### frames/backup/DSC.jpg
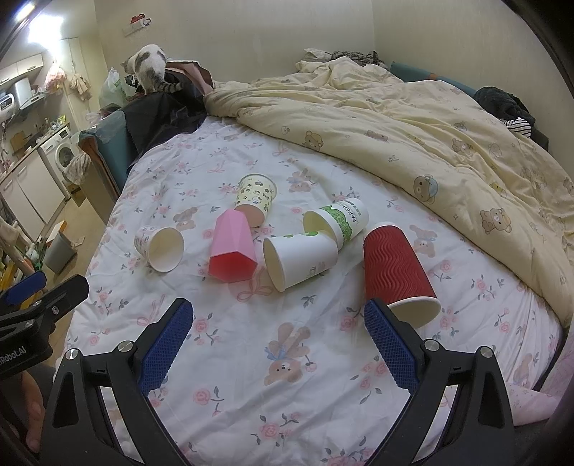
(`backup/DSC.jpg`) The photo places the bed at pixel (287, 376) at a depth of 208 millimetres.
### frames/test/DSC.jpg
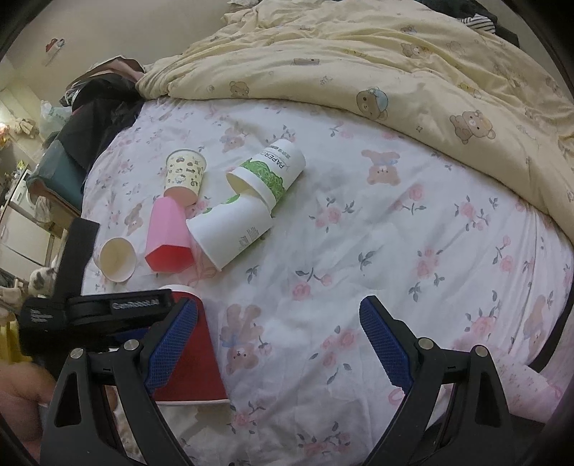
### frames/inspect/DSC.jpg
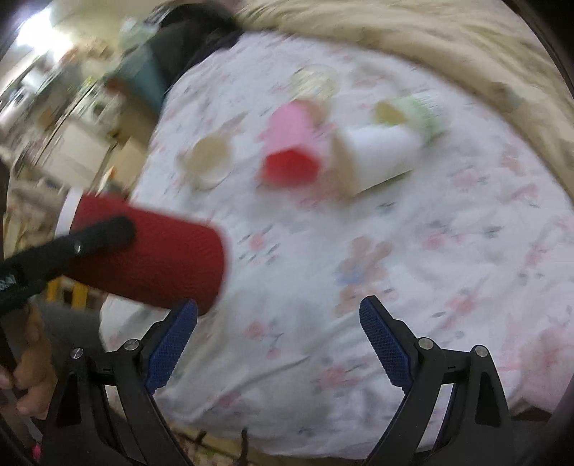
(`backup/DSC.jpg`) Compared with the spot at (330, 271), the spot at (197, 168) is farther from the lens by 233 millimetres.
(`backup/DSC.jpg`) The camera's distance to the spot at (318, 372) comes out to 207 millimetres.
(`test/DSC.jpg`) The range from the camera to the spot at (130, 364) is 56 millimetres.
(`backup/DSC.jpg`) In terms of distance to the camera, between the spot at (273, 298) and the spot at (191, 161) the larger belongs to the spot at (191, 161).
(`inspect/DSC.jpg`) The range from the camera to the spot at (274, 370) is 177 millimetres.
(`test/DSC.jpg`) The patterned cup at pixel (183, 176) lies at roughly 295 millimetres from the camera.
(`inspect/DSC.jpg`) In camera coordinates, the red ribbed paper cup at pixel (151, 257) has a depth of 119 millimetres.
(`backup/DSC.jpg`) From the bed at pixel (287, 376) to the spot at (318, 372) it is 34 millimetres.
